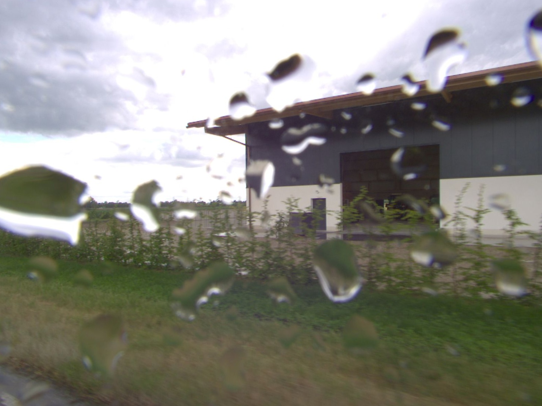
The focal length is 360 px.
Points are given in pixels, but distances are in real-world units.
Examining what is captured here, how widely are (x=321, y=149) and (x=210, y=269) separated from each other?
680 inches

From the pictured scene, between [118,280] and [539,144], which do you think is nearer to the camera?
[118,280]

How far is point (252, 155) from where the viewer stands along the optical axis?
27549mm

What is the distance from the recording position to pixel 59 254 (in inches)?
483

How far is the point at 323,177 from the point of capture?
24.7 m

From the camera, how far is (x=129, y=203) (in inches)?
401

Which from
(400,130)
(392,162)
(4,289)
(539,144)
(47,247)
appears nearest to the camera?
(4,289)

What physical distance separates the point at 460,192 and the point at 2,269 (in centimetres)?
2142

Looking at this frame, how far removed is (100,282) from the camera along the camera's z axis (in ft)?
29.6

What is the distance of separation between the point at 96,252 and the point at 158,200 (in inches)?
120

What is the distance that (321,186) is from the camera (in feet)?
81.2

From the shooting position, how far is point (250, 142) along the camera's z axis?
2764 centimetres

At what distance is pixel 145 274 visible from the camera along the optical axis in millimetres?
9232

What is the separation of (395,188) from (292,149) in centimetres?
2219

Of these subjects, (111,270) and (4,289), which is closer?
(4,289)

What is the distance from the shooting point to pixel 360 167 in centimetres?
4552

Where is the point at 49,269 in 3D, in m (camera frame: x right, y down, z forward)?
(-6.81, 1.95, 10.90)

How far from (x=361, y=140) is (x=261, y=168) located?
764 cm

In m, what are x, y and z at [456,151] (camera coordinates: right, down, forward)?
(10.48, -2.77, 20.67)

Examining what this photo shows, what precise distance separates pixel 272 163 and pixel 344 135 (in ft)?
18.4

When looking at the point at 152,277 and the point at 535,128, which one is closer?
the point at 152,277

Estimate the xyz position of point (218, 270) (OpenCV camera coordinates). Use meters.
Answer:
(-1.27, 1.58, 8.73)

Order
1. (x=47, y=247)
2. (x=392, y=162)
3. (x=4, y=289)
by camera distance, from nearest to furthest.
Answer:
1. (x=4, y=289)
2. (x=47, y=247)
3. (x=392, y=162)
